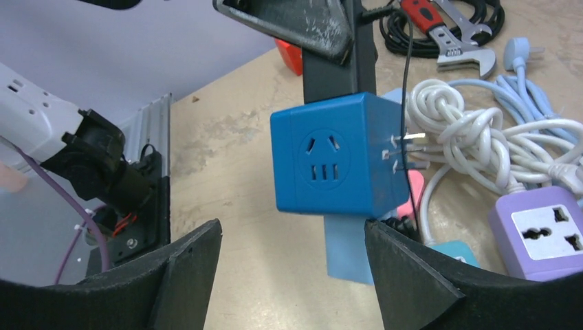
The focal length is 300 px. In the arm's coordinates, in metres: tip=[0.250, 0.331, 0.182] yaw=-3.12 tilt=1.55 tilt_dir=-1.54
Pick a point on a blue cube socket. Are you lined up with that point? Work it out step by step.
Blue cube socket: pixel (339, 174)
Going straight down, the gripper lands at: (359, 315)
Gap right in the image ≈ 0.027 m (measured parallel to the ground, though from here the point appears left of the landing spot)
Gap up in the image ≈ 0.013 m
Image right, in the arm's axes = (cos(yaw), sin(yaw)) = (cos(-3.12), sin(-3.12)) = (-1.000, -0.022)
Image up, in the arm's axes = (-sin(yaw), cos(yaw)) = (0.022, -1.000)
Move = gap right * image right + gap up * image up = 0.027 * (-1.000, -0.022) + 0.013 * (0.022, -1.000) = (-0.027, -0.014) m
New position = tip + move = (0.250, 0.331) + (-0.027, -0.014) = (0.223, 0.317) m
Distance to move = sqrt((-0.027)^2 + (-0.014)^2) = 0.030 m
Lined up (within 0.02 m)? 0.030 >= 0.02, so no
